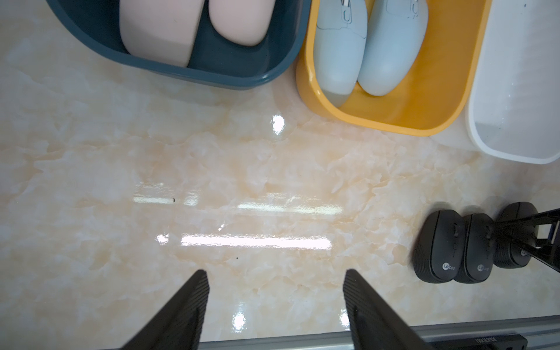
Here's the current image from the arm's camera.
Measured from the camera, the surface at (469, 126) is 19 centimetres away.
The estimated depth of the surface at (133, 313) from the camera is 21 centimetres.
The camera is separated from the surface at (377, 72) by 20 centimetres.
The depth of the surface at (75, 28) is 12 centimetres.
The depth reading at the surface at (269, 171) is 22 centimetres.
